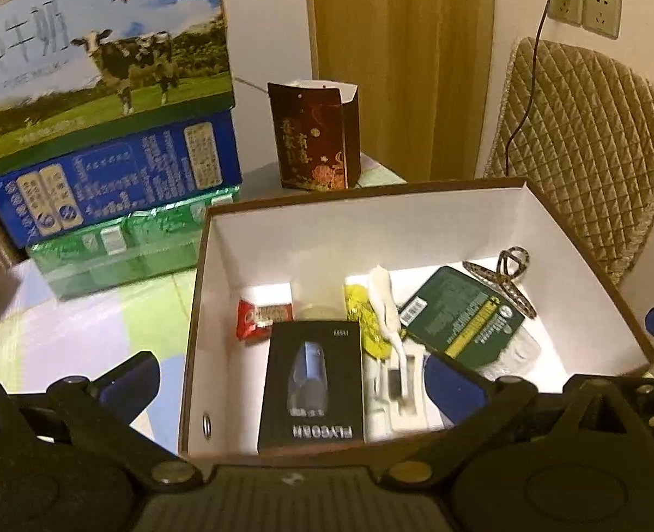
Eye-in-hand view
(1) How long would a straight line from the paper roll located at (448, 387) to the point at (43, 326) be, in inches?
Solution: The camera can't see the paper roll from here.
(2) Point to the dark red paper bag.
Solution: (316, 133)
(3) Does the green packet located at (464, 319) fall at a range of less than 10 inches from the camera? Write 1 for yes and 0 for no.
Solution: 0
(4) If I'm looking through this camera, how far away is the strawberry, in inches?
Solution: No strawberry in view, so I can't say.
(5) Measure the point at (64, 292) to the point at (11, 414), straight line. (in inches)
Solution: 17.7 inches
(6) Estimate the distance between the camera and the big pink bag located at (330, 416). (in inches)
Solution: I don't see any big pink bag in this image.
(7) What is the depth value of the green pack located at (126, 248), in inches?
Solution: 16.6 inches
